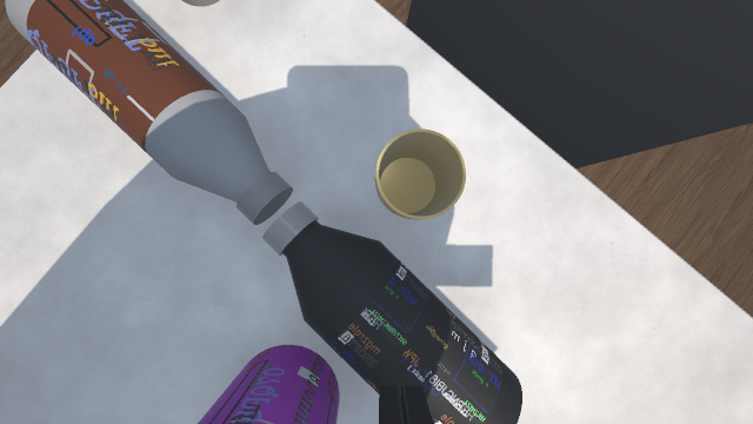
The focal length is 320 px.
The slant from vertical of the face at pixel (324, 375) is 0°.
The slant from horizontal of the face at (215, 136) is 31°.
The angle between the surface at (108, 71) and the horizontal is 8°.
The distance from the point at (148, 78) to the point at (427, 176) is 0.16 m.
